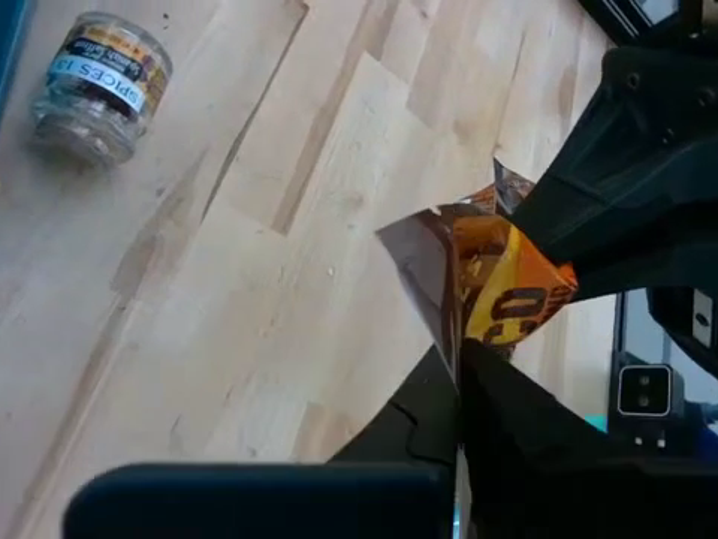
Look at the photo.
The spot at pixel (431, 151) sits thirty-six centimetres from the camera.
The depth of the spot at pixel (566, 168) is fourteen centimetres.
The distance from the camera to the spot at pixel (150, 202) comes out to twenty-five centimetres.
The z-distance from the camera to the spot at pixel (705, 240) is thirteen centimetres.
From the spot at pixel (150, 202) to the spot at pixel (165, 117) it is five centimetres.
